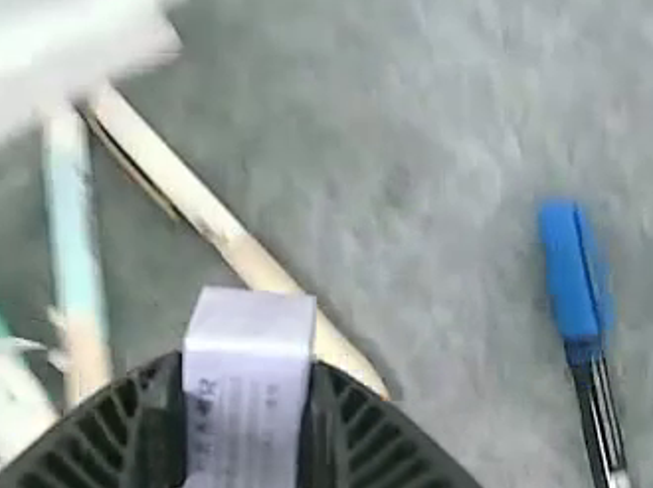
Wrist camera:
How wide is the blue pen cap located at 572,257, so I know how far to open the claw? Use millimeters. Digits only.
18
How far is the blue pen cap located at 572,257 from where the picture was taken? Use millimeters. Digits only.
271
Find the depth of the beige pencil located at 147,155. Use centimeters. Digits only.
27.5
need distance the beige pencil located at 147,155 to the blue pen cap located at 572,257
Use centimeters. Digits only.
13.4
